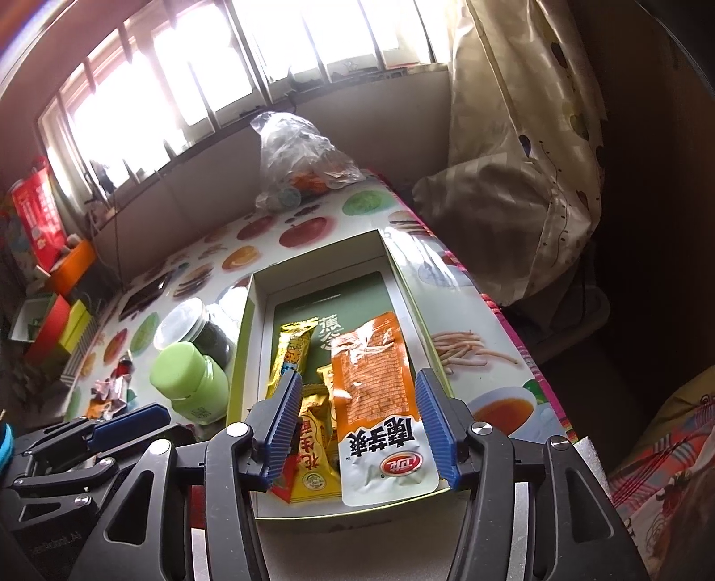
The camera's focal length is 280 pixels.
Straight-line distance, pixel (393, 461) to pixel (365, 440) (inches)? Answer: Around 0.8 inches
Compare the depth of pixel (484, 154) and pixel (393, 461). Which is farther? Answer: Pixel (484, 154)
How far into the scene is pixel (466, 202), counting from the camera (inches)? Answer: Around 20.1 inches
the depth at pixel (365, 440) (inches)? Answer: Around 5.6 inches
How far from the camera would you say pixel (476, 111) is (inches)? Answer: Around 18.6 inches
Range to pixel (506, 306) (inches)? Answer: Around 19.1 inches
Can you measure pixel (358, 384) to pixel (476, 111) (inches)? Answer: Around 25.2 inches
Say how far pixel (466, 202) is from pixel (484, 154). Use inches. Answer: Around 6.0 inches
